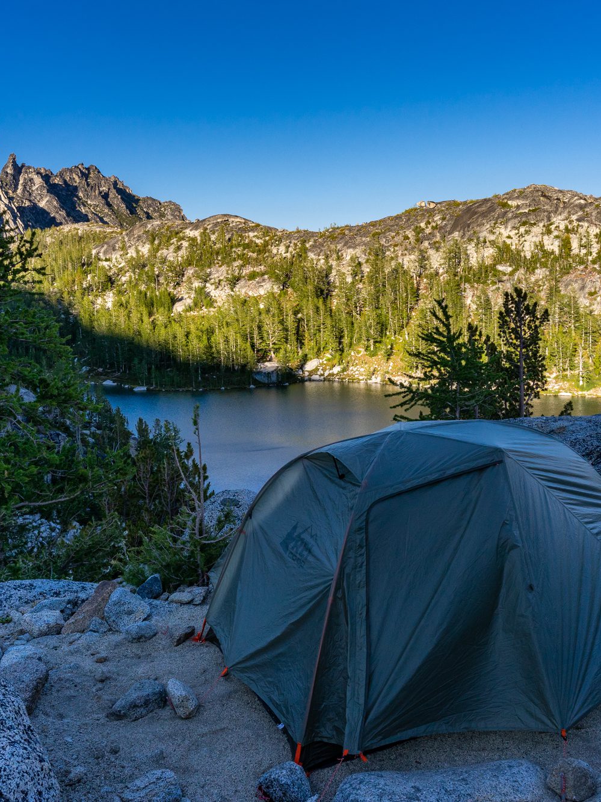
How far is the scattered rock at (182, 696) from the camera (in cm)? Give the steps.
Edges: (171, 678), (192, 716)
True size ≈ 37.7 cm
Size in the image = √((192 - 171)² + (716 - 678)²) = 43 px
Focal length ≈ 530 px
Distance = focal length · true size / size in the image = 530 · 37.7 / 43 = 464.7 cm
